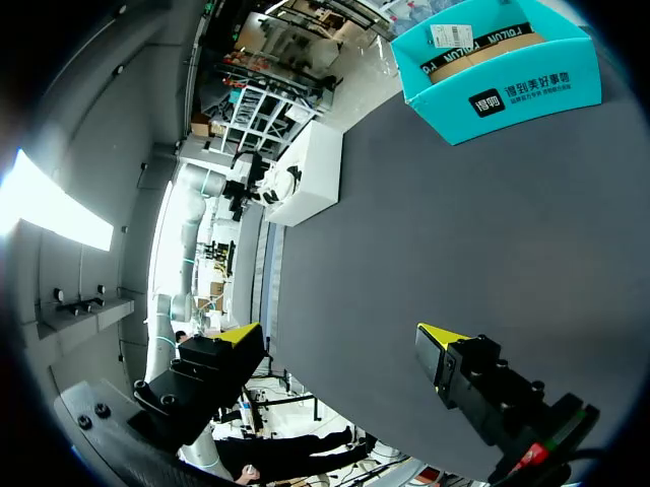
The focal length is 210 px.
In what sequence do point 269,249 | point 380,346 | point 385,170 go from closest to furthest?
point 380,346 → point 385,170 → point 269,249

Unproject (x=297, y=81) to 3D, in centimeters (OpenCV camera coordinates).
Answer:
(-75.6, -294.1, 282.6)

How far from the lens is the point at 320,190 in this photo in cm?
65.0

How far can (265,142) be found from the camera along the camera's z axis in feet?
13.501

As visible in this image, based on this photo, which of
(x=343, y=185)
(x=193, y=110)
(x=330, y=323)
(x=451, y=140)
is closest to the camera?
(x=451, y=140)

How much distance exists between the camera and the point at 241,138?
13.523 ft

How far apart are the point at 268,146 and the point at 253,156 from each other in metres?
1.001

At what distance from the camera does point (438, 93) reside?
24.4cm

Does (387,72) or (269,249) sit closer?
(269,249)

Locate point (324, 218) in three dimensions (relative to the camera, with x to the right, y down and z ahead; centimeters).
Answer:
(-5.6, -11.0, 75.6)

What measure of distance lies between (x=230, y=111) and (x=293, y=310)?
3795mm

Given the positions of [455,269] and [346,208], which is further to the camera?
[346,208]

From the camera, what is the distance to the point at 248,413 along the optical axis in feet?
4.610

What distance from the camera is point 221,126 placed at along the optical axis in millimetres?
3400

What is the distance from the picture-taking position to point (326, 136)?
69.6 centimetres

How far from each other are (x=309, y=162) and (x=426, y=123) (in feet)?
1.223

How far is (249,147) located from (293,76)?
78.40 inches

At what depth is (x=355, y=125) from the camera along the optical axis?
2.264ft

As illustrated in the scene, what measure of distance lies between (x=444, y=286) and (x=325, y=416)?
7.342ft

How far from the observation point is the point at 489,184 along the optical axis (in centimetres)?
30.1

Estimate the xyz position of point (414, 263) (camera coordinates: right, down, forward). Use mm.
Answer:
(154, 28, 421)

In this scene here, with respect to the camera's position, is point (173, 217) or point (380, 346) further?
point (173, 217)

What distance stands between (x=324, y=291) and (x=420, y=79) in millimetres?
672
